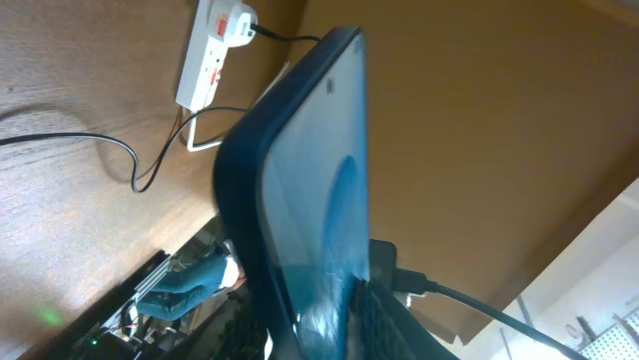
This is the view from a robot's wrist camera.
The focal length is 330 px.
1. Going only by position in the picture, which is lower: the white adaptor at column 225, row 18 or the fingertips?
the fingertips
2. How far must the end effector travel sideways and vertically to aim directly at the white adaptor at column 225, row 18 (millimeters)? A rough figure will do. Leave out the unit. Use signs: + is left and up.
[108, 76]
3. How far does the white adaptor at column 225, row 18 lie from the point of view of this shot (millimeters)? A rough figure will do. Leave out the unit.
364
